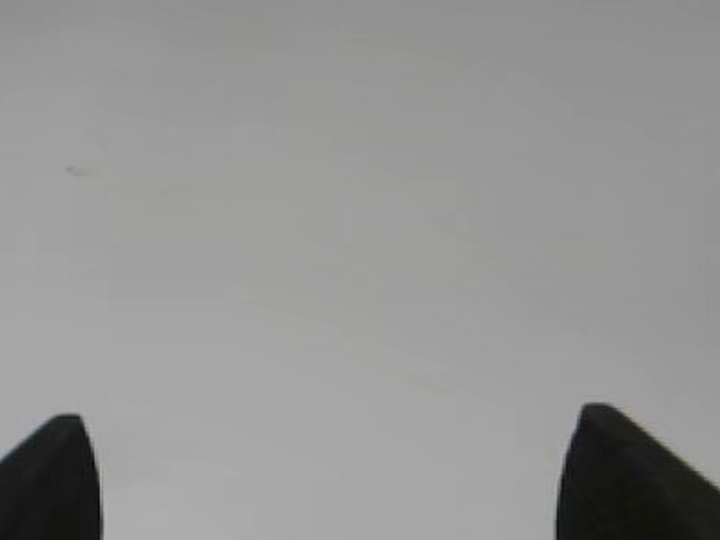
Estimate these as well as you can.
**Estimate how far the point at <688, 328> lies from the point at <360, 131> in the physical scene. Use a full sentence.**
The vector from the point at <360, 131> to the point at <688, 328> has a length of 0.190 meters.

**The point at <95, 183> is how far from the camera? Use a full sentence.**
The depth at the point at <95, 183> is 0.438 meters.

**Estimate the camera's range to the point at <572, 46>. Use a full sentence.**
The point at <572, 46> lies at roughly 0.523 meters from the camera.

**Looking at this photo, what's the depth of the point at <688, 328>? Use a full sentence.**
The camera sees the point at <688, 328> at a depth of 0.397 meters.

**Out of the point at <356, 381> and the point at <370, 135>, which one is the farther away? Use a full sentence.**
For the point at <356, 381> versus the point at <370, 135>, the deeper object is the point at <370, 135>.

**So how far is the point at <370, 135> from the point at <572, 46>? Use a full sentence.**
Measured point to point, the point at <370, 135> and the point at <572, 46> are 0.142 meters apart.

